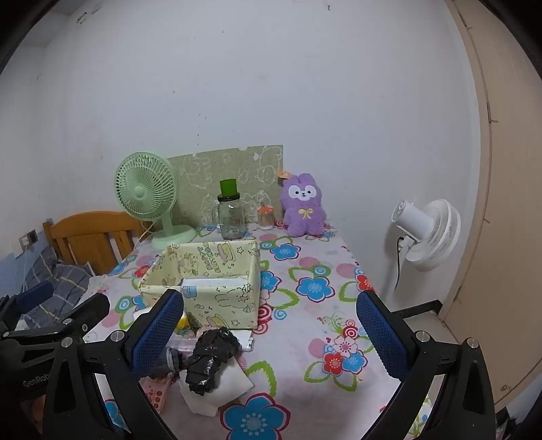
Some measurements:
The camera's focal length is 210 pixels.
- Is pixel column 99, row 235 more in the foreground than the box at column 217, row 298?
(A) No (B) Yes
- A
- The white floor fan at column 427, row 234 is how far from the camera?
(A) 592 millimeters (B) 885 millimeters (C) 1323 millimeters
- A
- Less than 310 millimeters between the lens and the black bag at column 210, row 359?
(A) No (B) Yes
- B
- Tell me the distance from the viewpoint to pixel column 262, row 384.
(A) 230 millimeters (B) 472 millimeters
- A
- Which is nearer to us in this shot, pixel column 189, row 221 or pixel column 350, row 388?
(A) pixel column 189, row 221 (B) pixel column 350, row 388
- B
